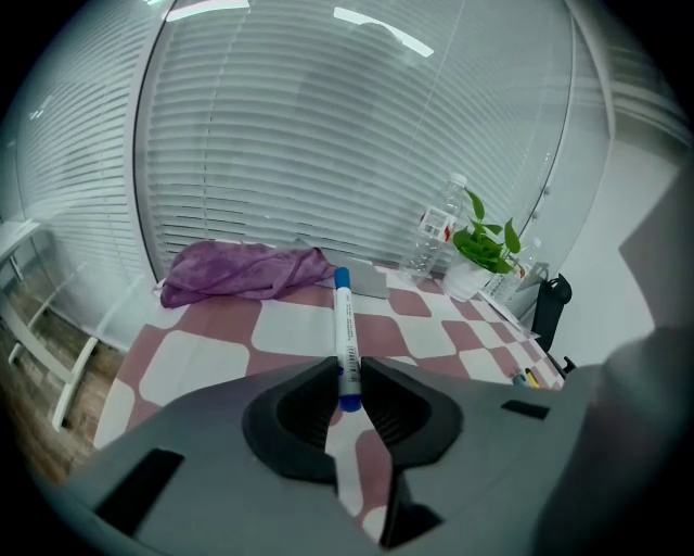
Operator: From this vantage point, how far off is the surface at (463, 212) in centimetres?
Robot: 35.8 cm
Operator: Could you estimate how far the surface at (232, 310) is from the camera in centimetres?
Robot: 16.0 cm
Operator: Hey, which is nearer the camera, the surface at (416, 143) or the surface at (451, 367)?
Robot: the surface at (451, 367)
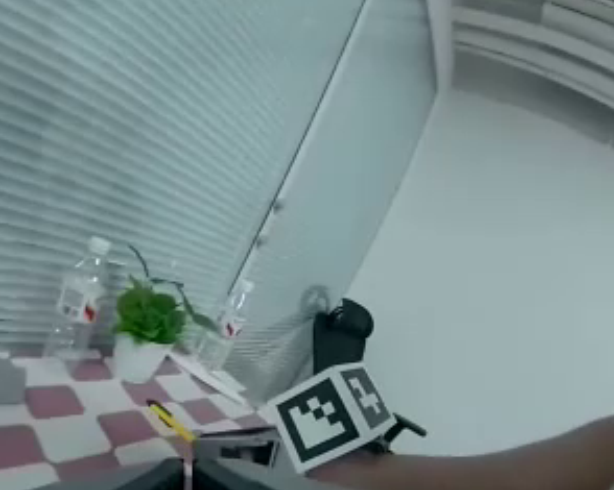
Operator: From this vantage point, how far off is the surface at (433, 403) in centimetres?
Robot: 167.1 cm
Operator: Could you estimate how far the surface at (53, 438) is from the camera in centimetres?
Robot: 24.1 cm
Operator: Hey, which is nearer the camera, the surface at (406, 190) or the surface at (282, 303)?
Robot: the surface at (282, 303)
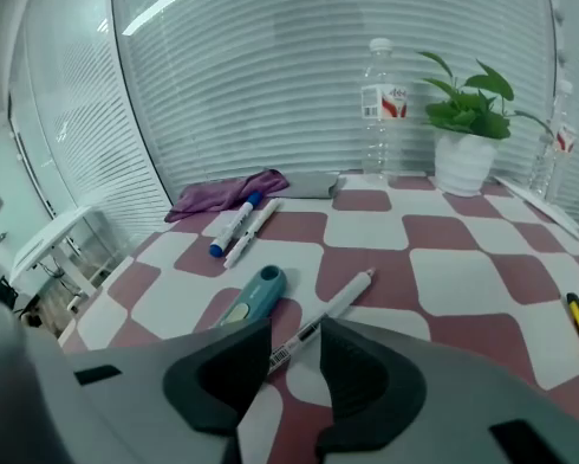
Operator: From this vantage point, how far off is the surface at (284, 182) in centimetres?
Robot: 32.1 cm
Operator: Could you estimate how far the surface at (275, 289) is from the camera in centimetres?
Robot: 14.0 cm
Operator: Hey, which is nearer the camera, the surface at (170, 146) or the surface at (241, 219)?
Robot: the surface at (241, 219)
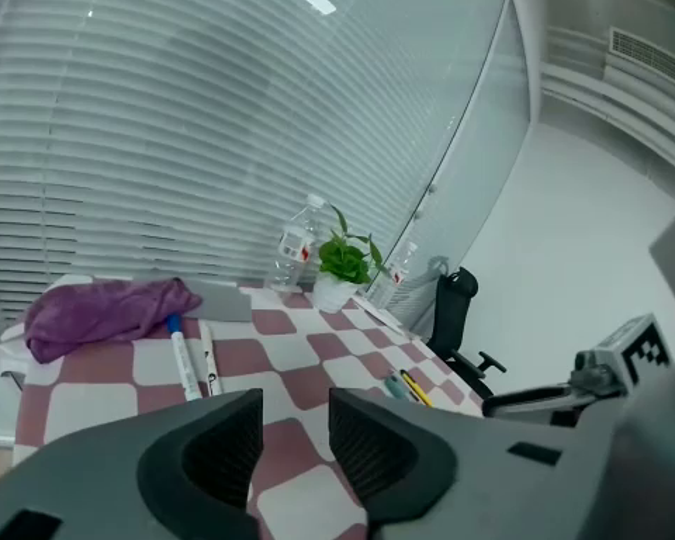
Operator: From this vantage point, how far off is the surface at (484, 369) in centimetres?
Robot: 140.8 cm
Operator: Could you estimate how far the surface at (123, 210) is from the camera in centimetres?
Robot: 23.4 cm
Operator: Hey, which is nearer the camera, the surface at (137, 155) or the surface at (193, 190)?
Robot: the surface at (137, 155)
